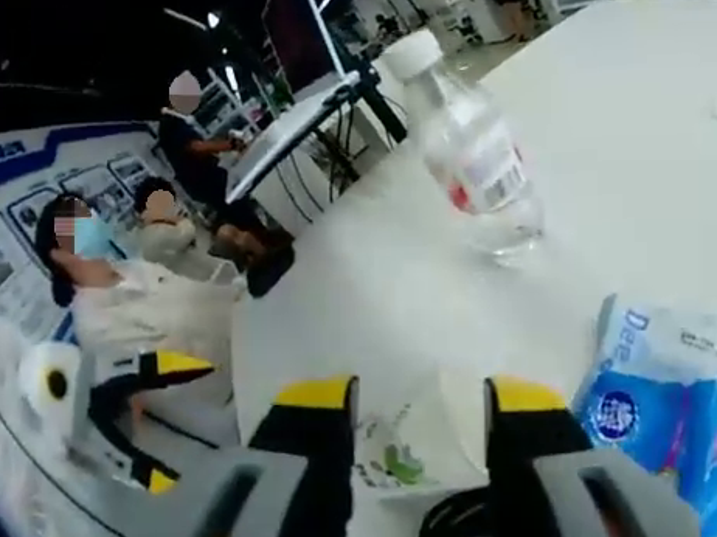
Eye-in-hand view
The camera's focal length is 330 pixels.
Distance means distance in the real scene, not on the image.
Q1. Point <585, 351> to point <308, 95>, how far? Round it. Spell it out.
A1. sixty-four centimetres

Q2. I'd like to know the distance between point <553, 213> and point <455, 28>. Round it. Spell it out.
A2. four hundred seventy-two centimetres

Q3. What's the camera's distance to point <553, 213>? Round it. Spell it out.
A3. twenty-three centimetres

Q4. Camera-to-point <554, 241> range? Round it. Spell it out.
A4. twenty-one centimetres

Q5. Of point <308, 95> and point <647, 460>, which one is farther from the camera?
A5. point <308, 95>

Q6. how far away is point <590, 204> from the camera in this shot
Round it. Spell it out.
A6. twenty-one centimetres

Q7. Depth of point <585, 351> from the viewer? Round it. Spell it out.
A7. fifteen centimetres

